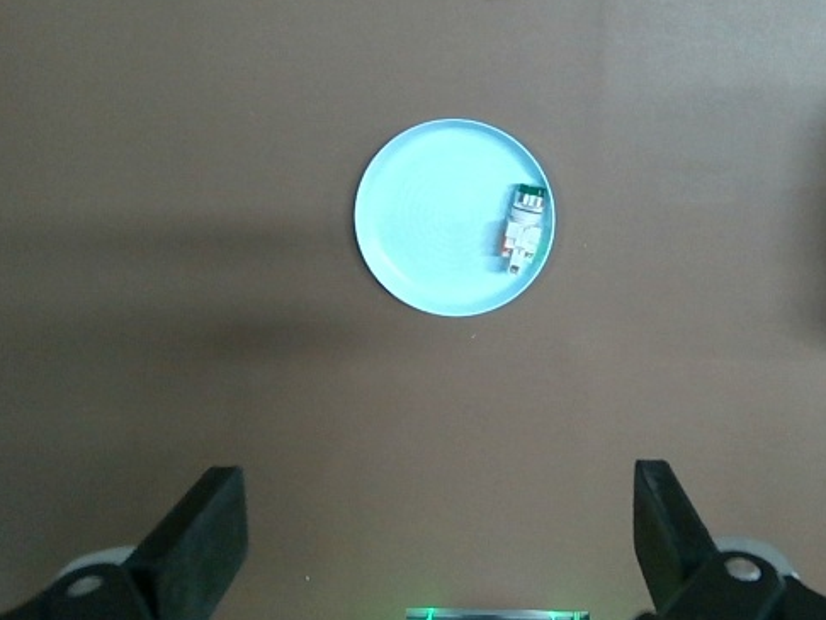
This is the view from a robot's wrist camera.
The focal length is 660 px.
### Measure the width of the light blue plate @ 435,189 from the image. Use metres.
About 0.186 metres

